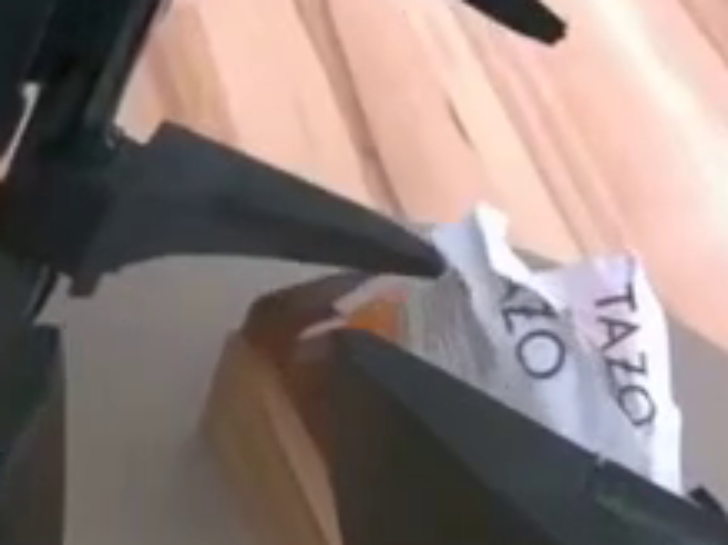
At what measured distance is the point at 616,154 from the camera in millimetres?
455

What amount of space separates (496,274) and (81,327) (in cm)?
13.2

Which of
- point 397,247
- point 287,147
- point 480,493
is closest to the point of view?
point 480,493

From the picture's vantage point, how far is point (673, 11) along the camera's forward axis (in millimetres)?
522

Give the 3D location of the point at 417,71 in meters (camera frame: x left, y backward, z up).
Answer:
(-0.020, -0.455, 0.083)

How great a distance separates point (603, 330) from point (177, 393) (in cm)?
12.7

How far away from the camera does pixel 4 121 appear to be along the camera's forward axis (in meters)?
0.169

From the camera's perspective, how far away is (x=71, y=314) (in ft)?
1.119

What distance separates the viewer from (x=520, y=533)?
0.074m

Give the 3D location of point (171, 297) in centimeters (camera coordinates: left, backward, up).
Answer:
(6.4, -35.6, -0.8)

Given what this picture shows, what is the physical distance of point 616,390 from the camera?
284 mm

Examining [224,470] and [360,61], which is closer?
[224,470]

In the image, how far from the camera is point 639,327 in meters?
0.284

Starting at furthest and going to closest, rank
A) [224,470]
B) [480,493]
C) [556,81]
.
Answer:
[556,81] → [224,470] → [480,493]

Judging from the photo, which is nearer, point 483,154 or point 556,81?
point 483,154

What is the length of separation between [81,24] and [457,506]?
0.519 ft

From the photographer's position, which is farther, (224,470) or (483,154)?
(483,154)

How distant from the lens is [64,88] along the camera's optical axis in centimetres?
21.8

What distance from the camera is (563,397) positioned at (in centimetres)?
28.6

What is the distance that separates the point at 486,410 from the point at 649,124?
40.0 centimetres

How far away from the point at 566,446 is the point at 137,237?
0.153m

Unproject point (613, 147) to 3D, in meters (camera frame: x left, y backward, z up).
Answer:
(-0.095, -0.457, 0.050)
